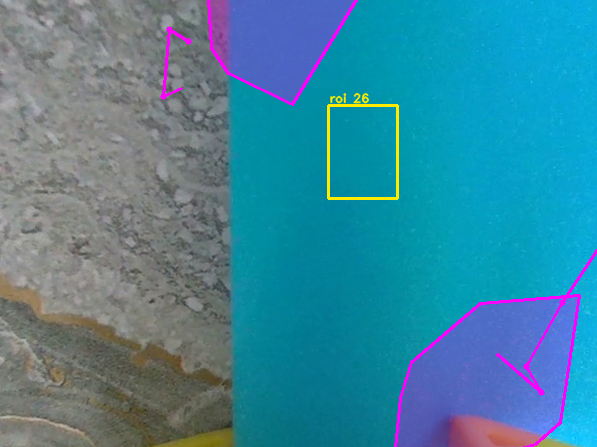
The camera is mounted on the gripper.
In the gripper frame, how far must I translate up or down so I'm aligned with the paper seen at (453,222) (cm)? up 4.7 centimeters
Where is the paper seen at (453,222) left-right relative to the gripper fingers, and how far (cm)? right 1.6 centimeters
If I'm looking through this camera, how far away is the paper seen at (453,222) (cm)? ~7.3 centimeters
